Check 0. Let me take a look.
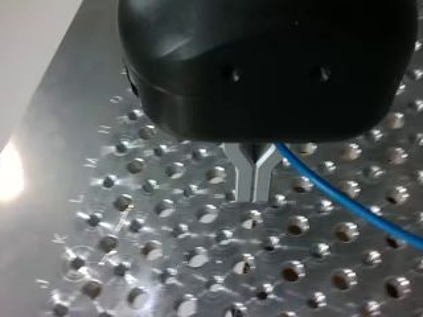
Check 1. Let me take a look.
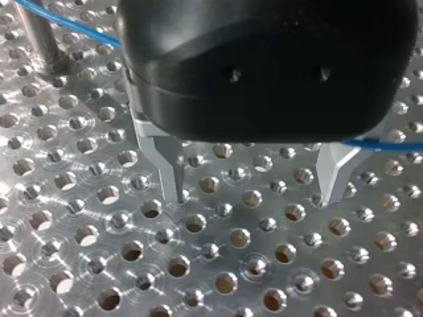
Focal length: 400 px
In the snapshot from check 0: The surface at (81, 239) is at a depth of 180mm.
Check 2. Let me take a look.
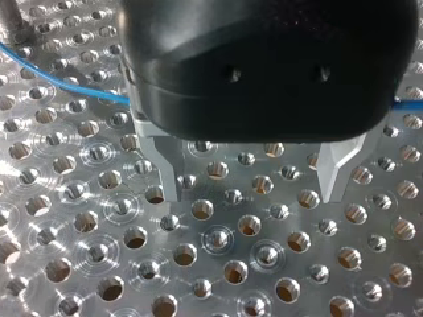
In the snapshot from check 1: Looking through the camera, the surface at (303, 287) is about 161mm away.
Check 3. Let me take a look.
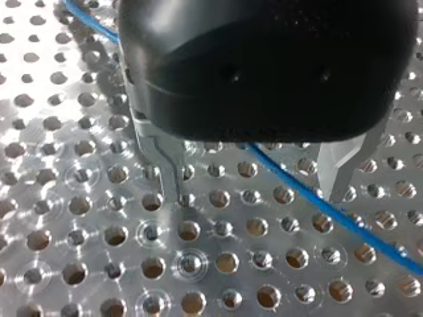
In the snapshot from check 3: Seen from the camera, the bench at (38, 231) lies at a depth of 158mm.
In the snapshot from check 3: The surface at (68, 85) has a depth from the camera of 199mm.
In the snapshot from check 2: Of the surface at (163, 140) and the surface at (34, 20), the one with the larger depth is the surface at (34, 20).
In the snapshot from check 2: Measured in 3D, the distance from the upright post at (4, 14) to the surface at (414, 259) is 210mm.
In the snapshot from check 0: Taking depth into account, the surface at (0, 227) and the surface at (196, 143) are 99mm apart.
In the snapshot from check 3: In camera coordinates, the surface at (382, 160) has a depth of 188mm.
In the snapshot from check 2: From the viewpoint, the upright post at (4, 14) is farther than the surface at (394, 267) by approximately 40mm.
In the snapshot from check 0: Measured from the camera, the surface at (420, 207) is 169mm away.
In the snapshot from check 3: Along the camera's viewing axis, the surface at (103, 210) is 164mm out.
